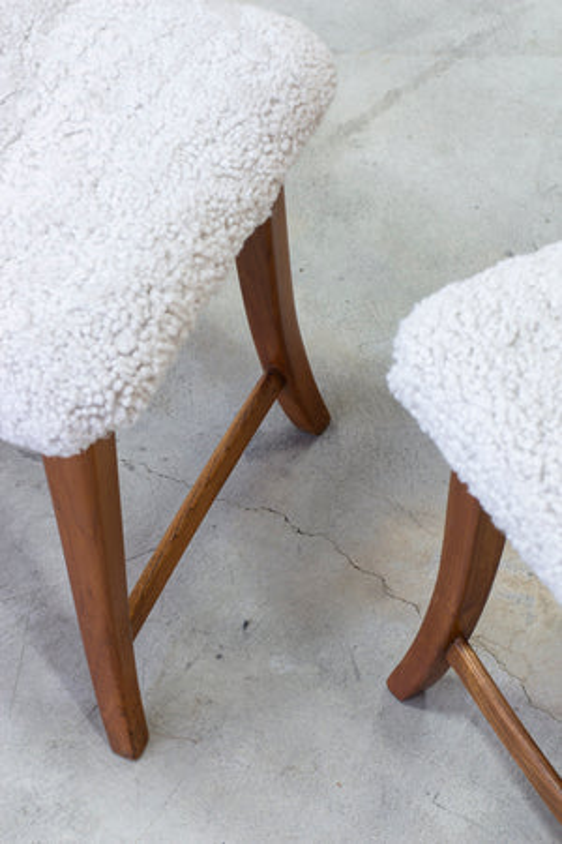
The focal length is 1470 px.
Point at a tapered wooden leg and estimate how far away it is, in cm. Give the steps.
Position in the image: (100, 584)
Endpoints: (81, 456), (130, 756)
Size in pixels = √((130 − 81)² + (756 − 456)²) = 304 px
Physical size ≈ 28.0 cm
Depth = focal length × physical size / size in pixels = 1470 × 28.0 / 304 = 135.4 cm
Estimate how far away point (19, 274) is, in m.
1.23
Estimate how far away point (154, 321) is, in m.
1.22
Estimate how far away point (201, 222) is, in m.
1.28
